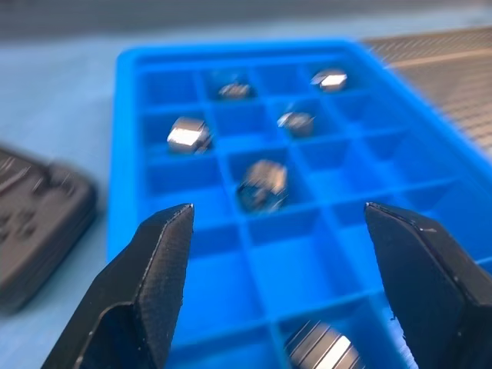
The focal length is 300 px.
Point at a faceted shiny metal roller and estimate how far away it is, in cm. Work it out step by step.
Position in the image: (317, 346)
Edge pixels: (285, 344), (352, 344)
Span in pixels = 352 - 285 = 67 px
Actual span ≈ 3.0 cm
Distance from the camera = focal length · actual span / span in pixels = 300 · 3.0 / 67 = 13.4 cm
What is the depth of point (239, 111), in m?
0.24
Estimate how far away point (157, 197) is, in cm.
21.0
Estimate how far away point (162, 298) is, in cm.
7.1
